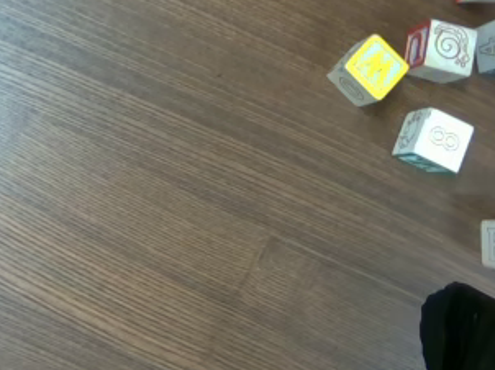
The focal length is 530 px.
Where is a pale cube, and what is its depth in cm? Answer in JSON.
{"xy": [433, 141], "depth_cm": 31.2}
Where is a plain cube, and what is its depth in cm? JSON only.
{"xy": [440, 41], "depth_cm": 31.9}
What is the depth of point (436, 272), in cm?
33.4
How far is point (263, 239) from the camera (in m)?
0.33
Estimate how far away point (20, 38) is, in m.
0.33
